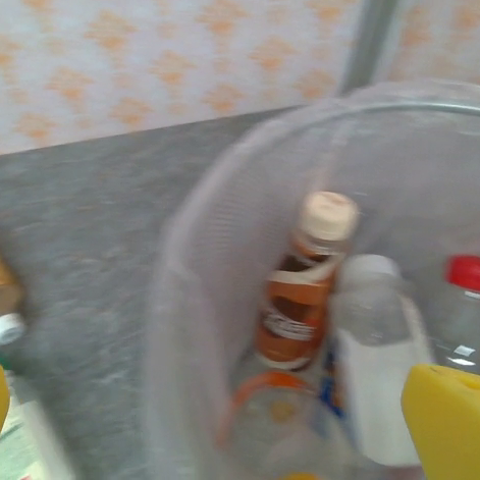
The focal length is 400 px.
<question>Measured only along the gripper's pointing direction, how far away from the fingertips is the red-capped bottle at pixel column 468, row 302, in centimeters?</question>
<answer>About 15.6 centimeters.</answer>
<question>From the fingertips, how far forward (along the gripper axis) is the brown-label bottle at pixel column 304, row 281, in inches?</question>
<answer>About 6.6 inches.</answer>
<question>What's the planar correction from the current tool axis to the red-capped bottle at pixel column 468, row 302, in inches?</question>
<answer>Right by 7.2 inches, down by 3.6 inches.</answer>
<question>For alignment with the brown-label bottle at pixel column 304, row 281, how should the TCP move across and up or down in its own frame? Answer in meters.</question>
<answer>Right by 0.070 meters, down by 0.080 meters.</answer>
